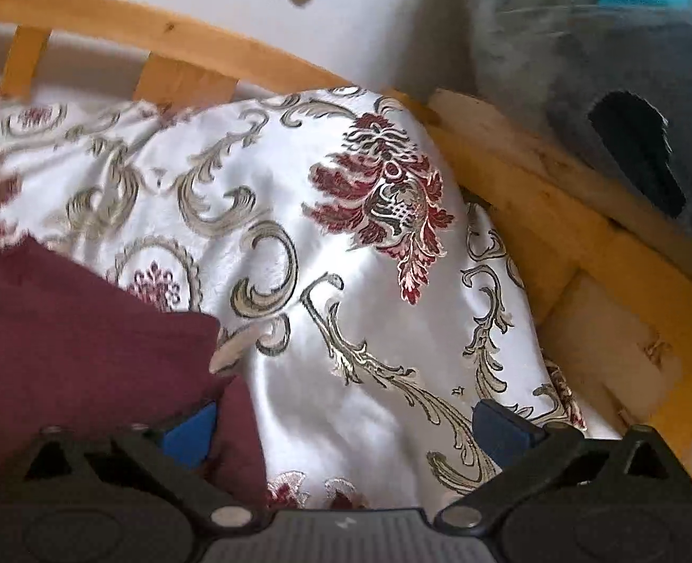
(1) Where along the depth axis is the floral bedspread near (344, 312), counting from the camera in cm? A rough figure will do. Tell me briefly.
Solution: 23 cm from the camera.
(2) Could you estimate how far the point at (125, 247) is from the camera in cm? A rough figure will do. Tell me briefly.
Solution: Approximately 23 cm.
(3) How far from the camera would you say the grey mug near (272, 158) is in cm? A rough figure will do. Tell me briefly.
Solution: I can't answer that: there isn't a grey mug in the photo.
